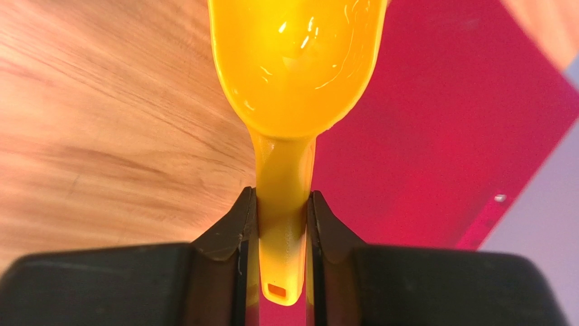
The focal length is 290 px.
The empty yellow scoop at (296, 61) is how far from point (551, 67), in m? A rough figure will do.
It's about 0.25 m.
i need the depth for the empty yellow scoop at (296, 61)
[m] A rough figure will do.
Approximately 0.10 m.
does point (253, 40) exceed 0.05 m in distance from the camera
yes
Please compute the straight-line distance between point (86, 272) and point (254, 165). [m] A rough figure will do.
Straight line: 0.14 m.
